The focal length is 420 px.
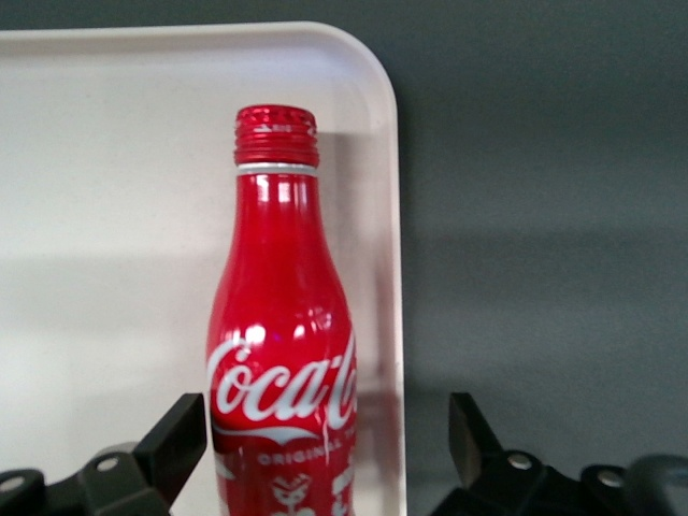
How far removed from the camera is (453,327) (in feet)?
0.593

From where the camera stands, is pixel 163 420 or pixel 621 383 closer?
pixel 163 420

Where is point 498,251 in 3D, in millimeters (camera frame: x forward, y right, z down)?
(179, 64, -3)

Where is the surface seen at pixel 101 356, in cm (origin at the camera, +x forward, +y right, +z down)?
(17.8, -10.7, 4.2)

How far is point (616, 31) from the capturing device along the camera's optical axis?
0.565ft

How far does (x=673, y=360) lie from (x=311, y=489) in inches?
6.64

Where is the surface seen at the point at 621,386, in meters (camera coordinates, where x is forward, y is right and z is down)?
(0.185, 0.123, 0.058)

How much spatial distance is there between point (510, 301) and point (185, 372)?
14.5 cm

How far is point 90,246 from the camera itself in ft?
0.571

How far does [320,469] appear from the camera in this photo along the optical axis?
13.1 cm

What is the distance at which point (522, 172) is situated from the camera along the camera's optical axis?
0.176 m

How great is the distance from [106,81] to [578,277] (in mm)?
217

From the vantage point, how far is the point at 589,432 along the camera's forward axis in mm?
186

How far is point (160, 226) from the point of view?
0.174 metres

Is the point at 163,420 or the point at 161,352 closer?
the point at 163,420

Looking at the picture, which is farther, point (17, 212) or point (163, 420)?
point (17, 212)

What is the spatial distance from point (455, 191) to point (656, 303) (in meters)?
0.103

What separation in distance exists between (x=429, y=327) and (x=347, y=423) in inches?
2.37

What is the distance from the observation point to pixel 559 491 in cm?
9.2

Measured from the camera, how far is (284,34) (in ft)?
0.540

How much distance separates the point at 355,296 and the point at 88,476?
0.362ft
